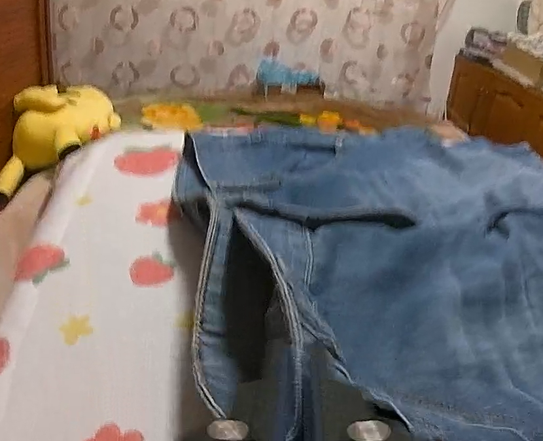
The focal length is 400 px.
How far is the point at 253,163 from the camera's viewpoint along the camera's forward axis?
39.2 cm

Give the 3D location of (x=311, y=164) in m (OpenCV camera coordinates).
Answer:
(0.040, -0.057, 0.409)

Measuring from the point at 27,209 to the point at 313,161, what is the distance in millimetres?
588

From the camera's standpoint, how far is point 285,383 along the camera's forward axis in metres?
0.091

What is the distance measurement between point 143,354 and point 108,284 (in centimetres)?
6.7

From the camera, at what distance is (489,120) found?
184.4 centimetres

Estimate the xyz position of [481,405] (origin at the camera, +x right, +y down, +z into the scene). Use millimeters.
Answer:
(102, 89, 165)

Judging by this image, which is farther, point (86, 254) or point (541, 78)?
point (541, 78)

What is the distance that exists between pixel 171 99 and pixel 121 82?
2.589 feet

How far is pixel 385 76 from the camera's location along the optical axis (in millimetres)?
2076

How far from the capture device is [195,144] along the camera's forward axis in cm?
42.0

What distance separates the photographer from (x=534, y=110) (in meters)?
1.503

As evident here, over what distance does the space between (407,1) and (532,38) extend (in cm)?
69.1

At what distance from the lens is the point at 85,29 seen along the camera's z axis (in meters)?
1.785

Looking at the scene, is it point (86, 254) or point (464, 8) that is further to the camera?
point (464, 8)

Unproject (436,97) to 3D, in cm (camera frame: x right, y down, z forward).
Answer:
(95.8, -74.7, 219.0)

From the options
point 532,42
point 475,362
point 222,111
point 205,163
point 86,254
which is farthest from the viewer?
point 532,42

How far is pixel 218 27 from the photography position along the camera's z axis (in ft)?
6.214

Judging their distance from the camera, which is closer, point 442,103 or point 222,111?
point 222,111

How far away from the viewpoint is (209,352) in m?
0.188

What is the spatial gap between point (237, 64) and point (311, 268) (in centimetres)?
198.1

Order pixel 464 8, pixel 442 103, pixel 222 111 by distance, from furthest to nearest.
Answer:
pixel 442 103
pixel 464 8
pixel 222 111

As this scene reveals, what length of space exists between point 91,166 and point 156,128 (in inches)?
32.17
